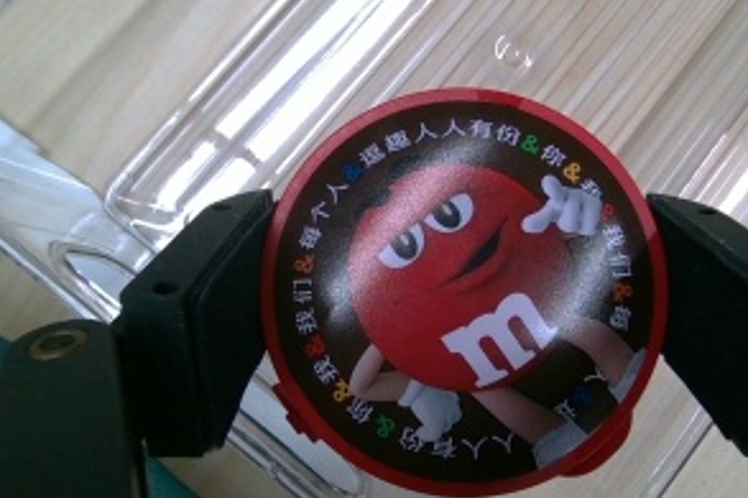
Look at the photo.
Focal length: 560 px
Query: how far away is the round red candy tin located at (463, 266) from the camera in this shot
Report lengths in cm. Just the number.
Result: 7.3
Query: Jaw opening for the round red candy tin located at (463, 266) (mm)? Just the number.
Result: 54
